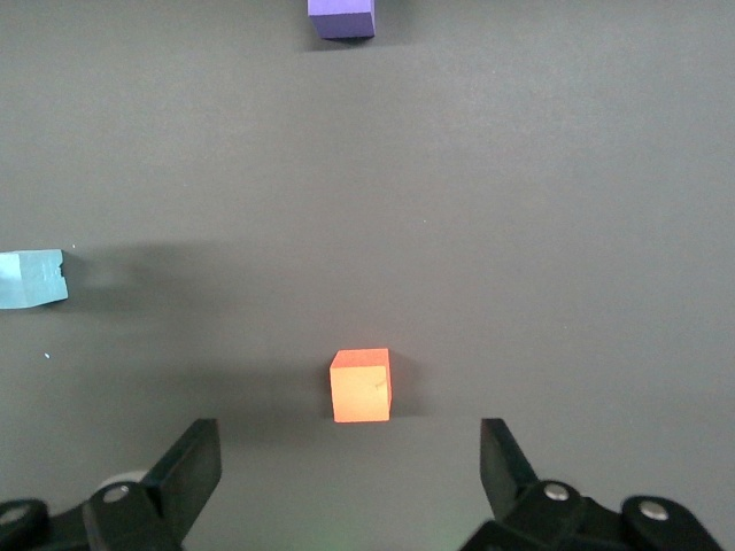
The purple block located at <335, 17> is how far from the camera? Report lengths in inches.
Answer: Around 17.1 inches
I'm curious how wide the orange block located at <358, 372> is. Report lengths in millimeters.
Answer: Around 63 millimeters
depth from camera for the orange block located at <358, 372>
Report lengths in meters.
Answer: Around 0.476 meters
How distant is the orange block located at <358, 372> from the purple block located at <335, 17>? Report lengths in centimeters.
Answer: Around 36.0 centimeters
